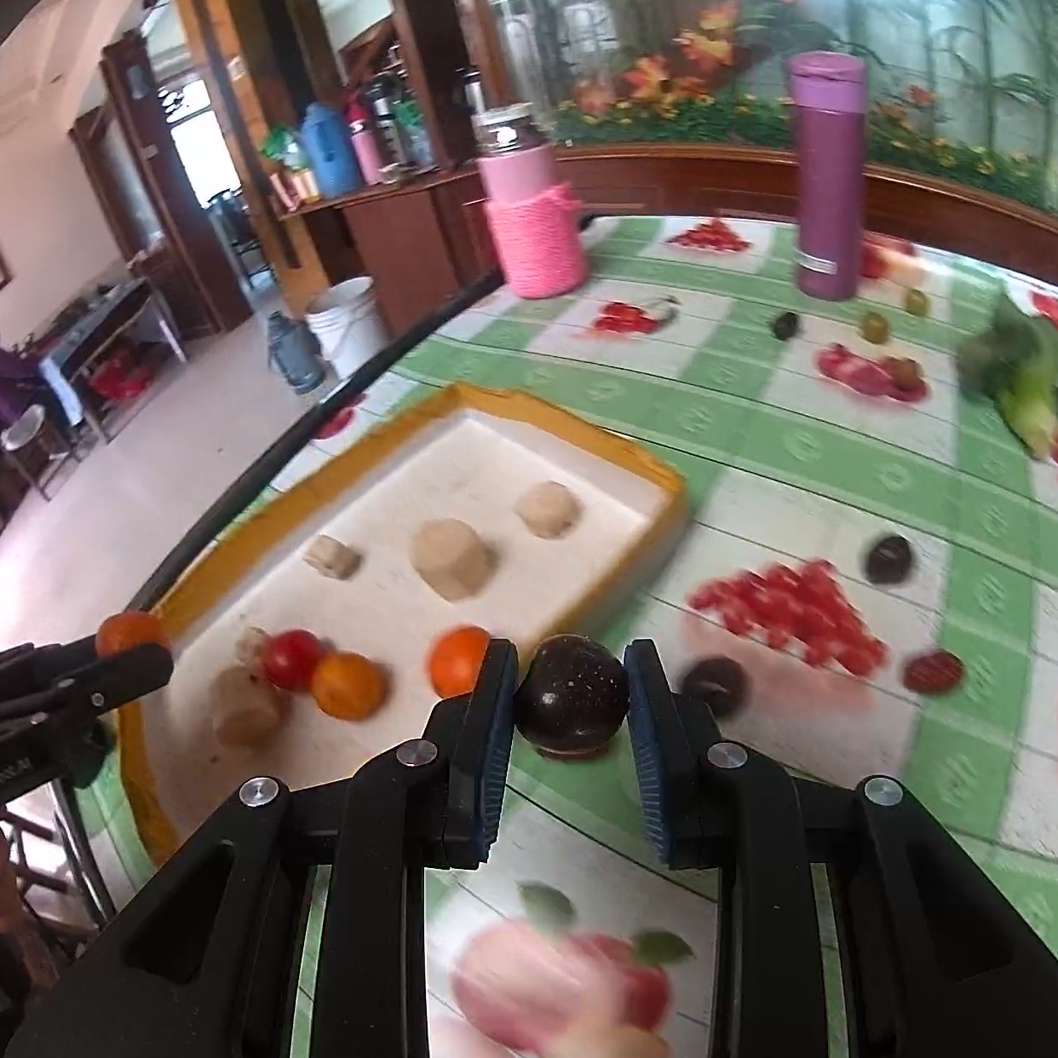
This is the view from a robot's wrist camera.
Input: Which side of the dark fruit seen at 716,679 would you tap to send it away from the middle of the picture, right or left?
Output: left
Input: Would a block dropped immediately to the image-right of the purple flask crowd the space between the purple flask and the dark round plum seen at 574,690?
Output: no
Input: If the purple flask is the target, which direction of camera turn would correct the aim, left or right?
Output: right
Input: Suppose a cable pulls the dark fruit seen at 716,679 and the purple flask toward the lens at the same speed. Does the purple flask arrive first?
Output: no
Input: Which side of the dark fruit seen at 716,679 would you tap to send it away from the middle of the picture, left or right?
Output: left
